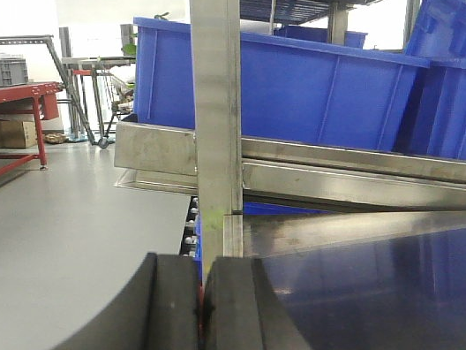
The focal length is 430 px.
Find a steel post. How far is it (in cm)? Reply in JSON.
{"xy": [216, 112], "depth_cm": 57.3}
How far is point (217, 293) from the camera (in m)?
0.094
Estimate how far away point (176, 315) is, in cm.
9.0
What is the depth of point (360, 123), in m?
0.708
